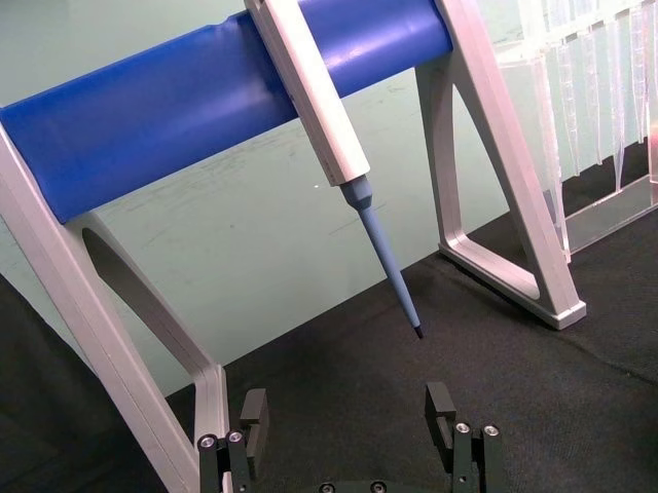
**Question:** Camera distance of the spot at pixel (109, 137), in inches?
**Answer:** 9.1

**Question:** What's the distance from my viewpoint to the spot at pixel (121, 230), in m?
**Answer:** 0.617

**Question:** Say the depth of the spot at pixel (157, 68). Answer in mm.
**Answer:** 231

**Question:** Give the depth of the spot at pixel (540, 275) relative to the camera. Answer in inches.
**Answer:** 11.4

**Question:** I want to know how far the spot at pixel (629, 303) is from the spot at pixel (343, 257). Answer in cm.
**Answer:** 50.4

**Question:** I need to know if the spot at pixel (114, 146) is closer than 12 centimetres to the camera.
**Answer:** No.

